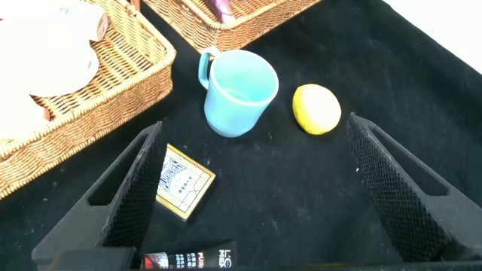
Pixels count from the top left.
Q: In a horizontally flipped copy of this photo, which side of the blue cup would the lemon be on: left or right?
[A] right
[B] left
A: B
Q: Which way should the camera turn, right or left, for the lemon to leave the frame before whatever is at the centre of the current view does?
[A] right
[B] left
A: B
